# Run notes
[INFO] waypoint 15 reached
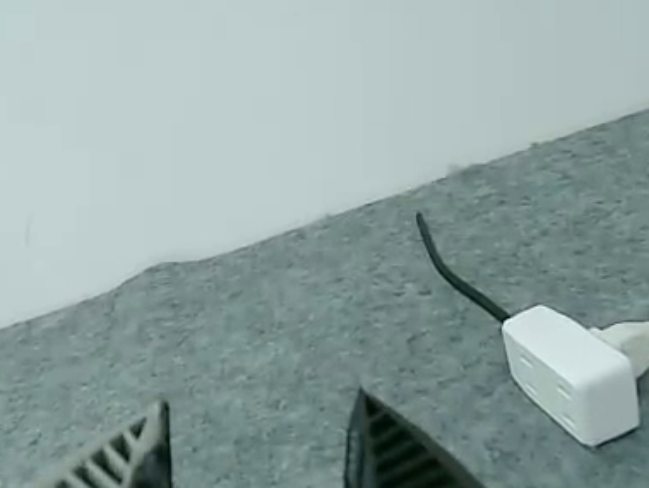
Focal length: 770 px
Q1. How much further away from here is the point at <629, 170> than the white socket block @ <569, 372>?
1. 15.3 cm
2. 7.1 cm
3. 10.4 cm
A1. 1

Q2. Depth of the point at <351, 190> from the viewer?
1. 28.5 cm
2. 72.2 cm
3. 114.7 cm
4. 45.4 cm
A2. 4

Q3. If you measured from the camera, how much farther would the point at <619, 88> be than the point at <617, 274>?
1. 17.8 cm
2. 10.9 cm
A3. 2

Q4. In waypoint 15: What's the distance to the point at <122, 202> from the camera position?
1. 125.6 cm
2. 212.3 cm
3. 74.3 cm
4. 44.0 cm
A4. 4

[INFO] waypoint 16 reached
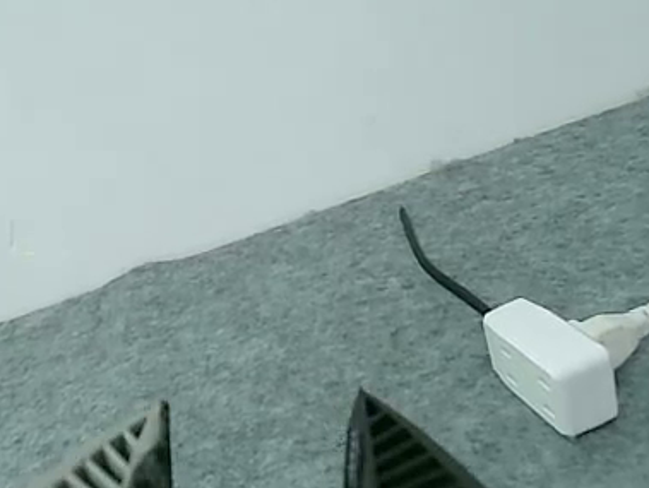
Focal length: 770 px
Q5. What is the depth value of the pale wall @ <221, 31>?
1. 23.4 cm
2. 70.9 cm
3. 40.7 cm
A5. 3

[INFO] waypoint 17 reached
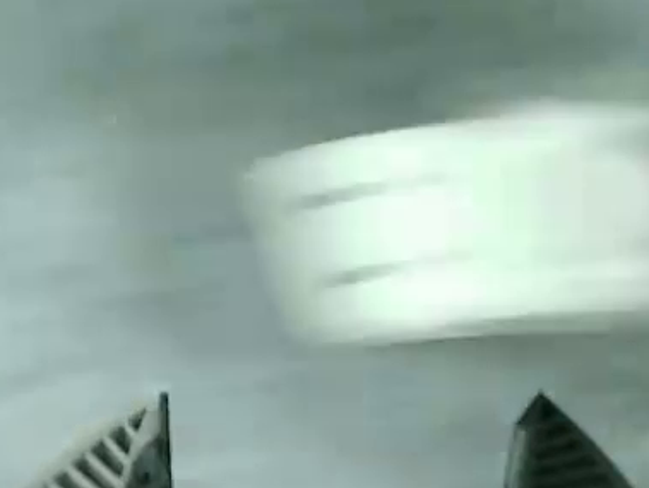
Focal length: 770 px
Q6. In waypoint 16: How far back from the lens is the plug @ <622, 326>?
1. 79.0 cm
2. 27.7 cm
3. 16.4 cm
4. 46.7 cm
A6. 2

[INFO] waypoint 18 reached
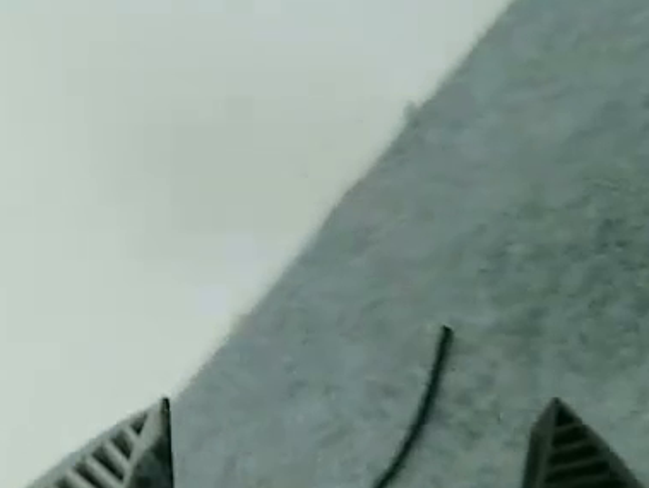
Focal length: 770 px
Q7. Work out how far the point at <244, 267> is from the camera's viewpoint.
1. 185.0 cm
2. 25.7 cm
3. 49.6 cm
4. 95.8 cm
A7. 3

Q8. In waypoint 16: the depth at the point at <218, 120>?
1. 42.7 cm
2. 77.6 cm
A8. 1

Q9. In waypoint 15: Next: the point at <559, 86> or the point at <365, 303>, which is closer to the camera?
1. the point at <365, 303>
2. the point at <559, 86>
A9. 1

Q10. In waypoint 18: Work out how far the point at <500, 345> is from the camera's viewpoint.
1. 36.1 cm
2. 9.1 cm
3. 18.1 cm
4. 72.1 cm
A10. 1

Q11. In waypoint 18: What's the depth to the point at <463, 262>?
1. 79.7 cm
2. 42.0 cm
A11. 2

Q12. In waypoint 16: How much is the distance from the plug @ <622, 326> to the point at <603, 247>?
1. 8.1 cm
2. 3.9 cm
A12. 1

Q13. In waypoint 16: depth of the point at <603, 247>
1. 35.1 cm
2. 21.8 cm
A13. 1

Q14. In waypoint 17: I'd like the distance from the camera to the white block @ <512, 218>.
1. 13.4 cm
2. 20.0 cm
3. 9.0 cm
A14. 1

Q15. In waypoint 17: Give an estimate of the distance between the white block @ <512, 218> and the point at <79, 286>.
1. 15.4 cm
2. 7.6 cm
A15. 2

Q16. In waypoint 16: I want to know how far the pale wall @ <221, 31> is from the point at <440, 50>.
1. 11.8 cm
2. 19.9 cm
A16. 1

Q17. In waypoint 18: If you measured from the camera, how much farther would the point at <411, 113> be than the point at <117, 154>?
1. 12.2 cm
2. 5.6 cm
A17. 1

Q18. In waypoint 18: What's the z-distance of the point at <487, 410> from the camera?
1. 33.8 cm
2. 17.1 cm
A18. 1

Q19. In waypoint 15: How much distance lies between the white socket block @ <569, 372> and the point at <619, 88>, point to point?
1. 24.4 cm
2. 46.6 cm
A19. 1

